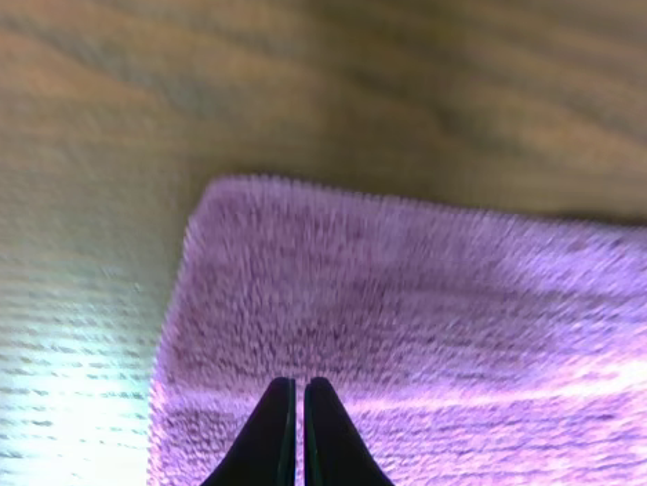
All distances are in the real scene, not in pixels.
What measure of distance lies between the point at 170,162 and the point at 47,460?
89 mm

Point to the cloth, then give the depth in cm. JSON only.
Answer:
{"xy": [473, 311], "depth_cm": 15.1}

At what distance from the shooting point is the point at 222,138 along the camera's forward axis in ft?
0.409

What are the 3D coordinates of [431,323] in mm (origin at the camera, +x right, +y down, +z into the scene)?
(35, 26, 148)

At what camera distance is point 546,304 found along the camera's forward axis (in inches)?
6.17

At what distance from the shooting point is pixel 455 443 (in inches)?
6.02

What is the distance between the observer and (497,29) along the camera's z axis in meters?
0.140

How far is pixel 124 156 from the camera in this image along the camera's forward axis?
0.119 metres

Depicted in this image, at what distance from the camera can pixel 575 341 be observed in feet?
0.523

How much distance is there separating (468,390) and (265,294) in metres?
0.076

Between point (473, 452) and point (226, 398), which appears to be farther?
point (473, 452)

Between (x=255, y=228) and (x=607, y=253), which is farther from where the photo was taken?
(x=607, y=253)

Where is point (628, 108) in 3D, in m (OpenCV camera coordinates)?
(0.099, -0.044, 0.151)

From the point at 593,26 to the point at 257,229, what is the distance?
4.93 inches

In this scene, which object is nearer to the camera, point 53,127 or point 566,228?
point 53,127

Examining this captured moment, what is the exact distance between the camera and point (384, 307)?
144 mm

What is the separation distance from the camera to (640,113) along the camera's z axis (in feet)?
0.499

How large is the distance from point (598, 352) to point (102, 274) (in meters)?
0.165
